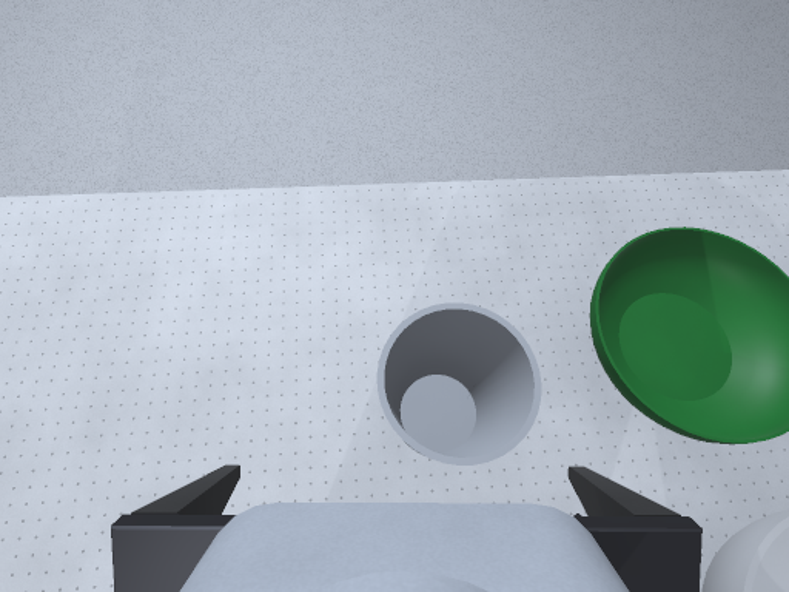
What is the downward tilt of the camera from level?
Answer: Approximately 67°.
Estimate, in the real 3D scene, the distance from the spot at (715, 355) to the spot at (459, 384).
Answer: Approximately 15.5 cm.
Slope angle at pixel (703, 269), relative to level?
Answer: Approximately 43°.
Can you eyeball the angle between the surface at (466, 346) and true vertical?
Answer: Approximately 8°.
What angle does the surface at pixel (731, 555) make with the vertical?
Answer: Approximately 11°.
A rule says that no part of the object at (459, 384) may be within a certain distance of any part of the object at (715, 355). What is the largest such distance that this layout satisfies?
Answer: Approximately 5.8 cm.
